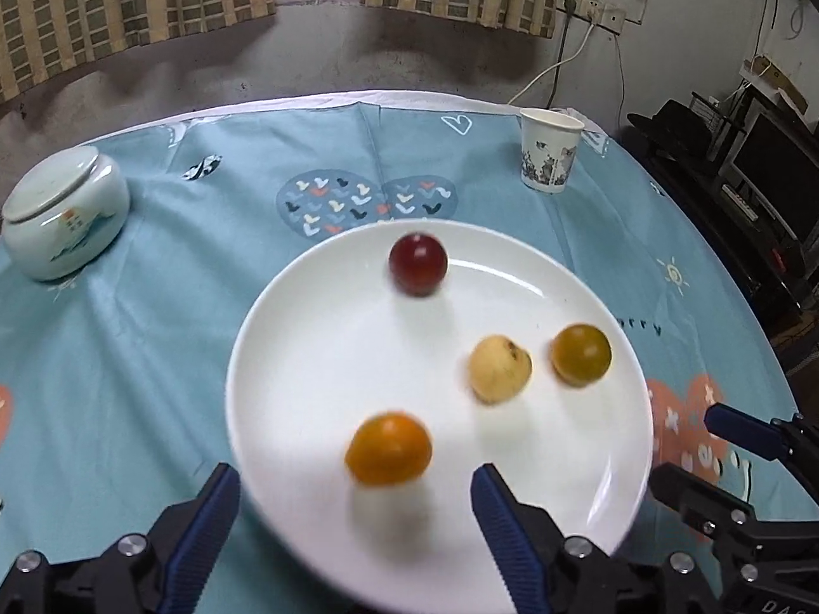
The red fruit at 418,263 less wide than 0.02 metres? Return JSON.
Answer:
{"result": false}
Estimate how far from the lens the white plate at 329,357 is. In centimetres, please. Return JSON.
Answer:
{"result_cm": 23.7}
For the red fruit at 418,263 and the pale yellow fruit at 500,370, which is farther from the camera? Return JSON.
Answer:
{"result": "red fruit"}
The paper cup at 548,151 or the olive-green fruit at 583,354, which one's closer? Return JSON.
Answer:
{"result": "olive-green fruit"}
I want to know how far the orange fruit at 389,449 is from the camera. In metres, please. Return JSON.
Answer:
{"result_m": 0.175}
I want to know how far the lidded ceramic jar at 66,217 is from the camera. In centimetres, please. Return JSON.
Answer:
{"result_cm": 23.6}
